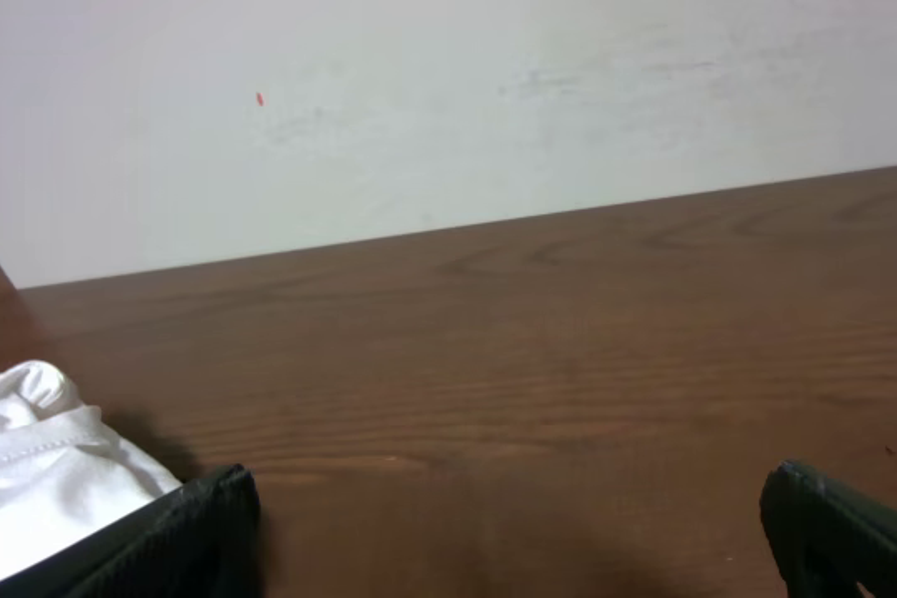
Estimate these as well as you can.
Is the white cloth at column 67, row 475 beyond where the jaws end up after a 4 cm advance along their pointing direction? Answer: Yes.
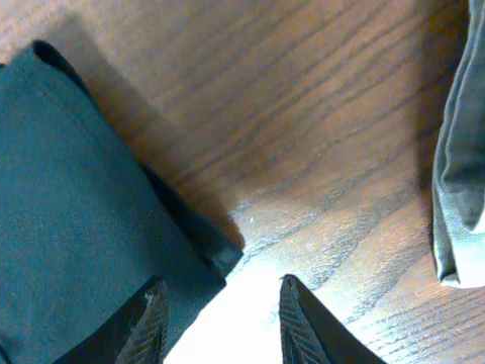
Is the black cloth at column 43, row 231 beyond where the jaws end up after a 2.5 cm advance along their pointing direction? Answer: Yes.
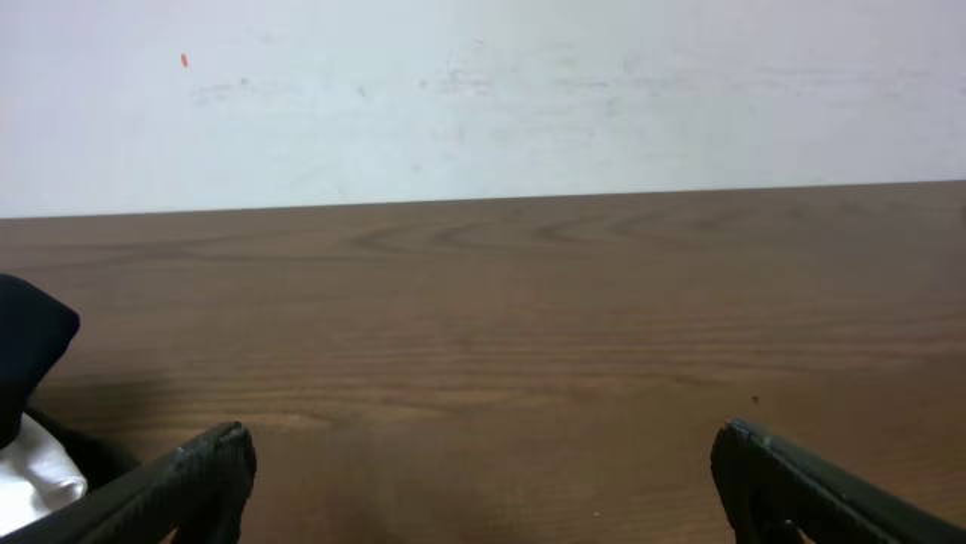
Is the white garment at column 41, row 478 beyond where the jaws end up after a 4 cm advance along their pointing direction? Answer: Yes.
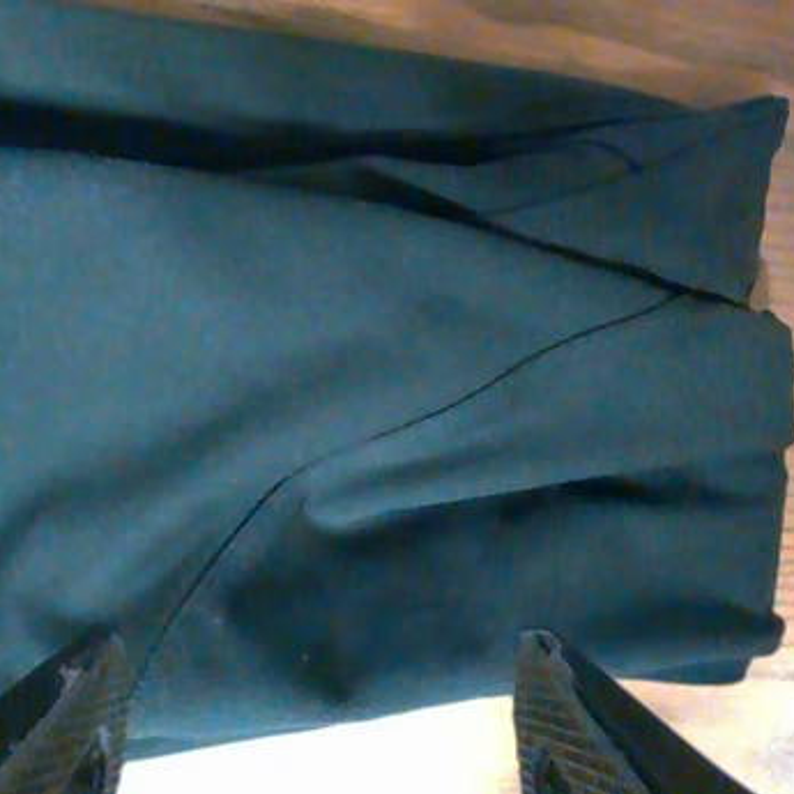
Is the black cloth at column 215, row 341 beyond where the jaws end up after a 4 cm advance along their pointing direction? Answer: Yes.
